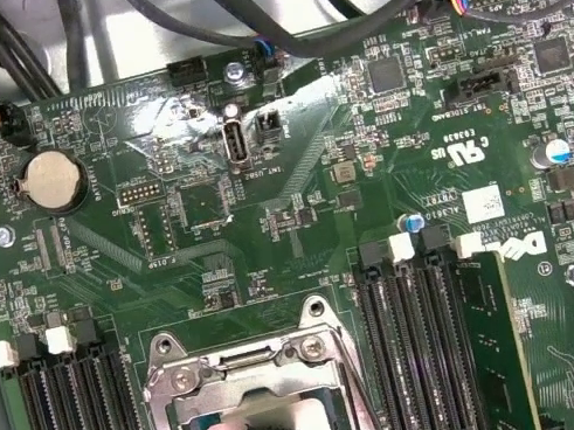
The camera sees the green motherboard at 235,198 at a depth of 16.6 cm.
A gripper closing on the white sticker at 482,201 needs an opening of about 1.3 cm.
